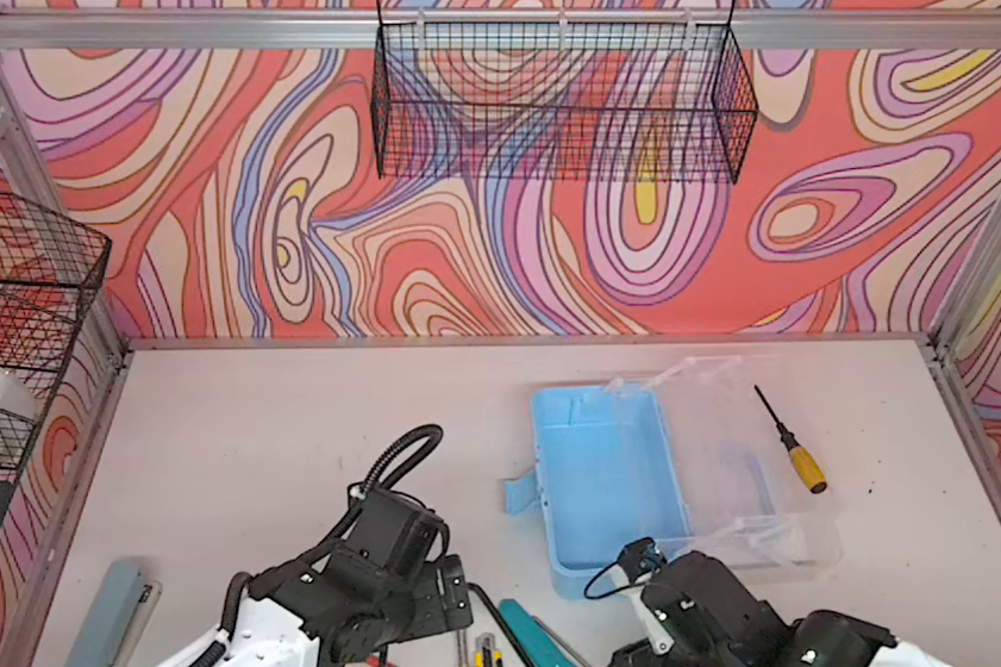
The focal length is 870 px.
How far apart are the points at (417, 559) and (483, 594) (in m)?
0.311
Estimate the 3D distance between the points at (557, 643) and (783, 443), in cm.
33.8
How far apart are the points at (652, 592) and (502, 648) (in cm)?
33.0
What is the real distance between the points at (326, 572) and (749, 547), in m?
0.477
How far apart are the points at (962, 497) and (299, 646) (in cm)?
88.7
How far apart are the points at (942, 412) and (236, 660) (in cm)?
99.7
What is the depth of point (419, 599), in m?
0.775
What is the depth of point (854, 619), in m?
0.594
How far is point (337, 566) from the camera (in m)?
0.664
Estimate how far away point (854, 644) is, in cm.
58.4
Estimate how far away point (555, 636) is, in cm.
94.8
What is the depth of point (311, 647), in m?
0.570
